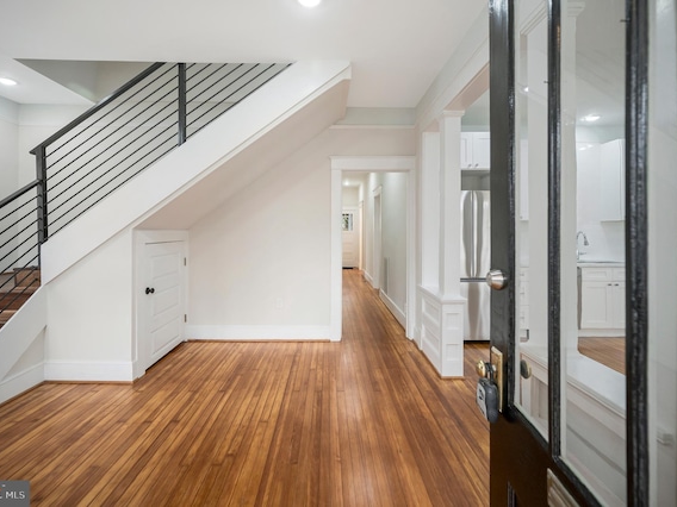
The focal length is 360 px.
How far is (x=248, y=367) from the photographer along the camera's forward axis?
3361 millimetres

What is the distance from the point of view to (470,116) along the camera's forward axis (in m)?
4.42

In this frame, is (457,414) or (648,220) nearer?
(648,220)

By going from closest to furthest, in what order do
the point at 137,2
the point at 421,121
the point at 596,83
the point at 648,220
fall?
the point at 648,220, the point at 596,83, the point at 137,2, the point at 421,121

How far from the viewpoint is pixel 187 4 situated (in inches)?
89.9

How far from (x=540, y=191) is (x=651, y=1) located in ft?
1.20

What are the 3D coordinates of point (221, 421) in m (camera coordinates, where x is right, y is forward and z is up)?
(-0.77, 2.34, -1.10)

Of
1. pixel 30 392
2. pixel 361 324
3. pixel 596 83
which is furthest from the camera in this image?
pixel 361 324

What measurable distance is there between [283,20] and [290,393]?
2700mm

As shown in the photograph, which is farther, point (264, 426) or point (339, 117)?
point (339, 117)

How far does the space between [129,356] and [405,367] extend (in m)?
2.41

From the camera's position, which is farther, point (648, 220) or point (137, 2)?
point (137, 2)

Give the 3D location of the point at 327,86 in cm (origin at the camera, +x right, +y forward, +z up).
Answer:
(-10, 304, 141)

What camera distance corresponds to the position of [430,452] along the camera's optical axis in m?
2.04

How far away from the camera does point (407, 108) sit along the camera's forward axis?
415cm

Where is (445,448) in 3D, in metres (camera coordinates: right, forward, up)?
(0.61, 2.09, -1.11)

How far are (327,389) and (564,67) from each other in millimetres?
2670

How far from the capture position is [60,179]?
4.18m

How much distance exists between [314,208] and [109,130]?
2.64 metres

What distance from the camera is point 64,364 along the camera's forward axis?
9.73ft

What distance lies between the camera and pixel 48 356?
2967 millimetres

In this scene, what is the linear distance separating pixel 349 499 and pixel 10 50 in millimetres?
4041

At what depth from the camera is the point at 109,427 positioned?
7.43 feet
